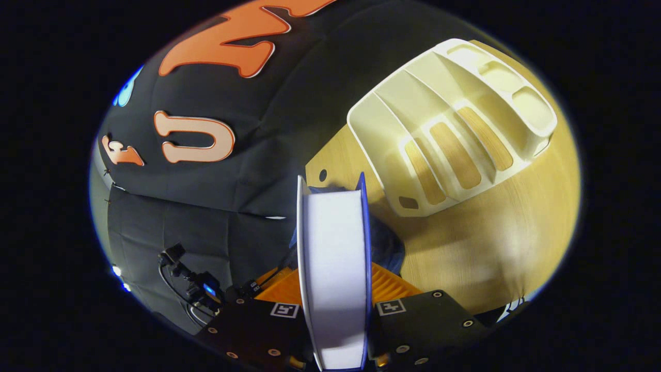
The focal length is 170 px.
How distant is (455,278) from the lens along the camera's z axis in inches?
8.85

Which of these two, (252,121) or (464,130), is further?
(252,121)

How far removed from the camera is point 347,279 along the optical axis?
0.074 metres

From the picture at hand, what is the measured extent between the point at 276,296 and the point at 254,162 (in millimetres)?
639

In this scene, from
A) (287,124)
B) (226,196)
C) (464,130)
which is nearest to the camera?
(464,130)

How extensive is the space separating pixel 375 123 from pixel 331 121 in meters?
0.280

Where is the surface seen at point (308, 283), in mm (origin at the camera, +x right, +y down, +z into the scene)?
(-13, 57, 75)

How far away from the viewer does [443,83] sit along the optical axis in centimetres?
20.8

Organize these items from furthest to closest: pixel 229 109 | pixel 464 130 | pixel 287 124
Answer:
pixel 287 124 > pixel 229 109 > pixel 464 130

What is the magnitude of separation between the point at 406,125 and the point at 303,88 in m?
0.287

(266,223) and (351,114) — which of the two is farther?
(266,223)

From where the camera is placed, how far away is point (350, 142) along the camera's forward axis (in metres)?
0.587

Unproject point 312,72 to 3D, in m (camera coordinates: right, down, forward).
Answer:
(-0.048, -0.333, 0.312)

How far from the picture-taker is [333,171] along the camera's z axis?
642 mm

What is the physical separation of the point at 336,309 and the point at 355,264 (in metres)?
0.033

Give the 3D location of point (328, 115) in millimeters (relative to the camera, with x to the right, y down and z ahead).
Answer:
(-12, -292, 527)

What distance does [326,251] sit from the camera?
0.260 feet

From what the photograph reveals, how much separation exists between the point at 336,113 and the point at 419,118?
1.002 feet

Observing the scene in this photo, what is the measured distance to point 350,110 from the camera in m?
0.296

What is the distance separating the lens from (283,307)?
2.46 inches

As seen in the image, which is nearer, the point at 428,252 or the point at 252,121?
the point at 428,252

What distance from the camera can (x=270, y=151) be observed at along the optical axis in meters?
0.596

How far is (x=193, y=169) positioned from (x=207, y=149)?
0.480 ft
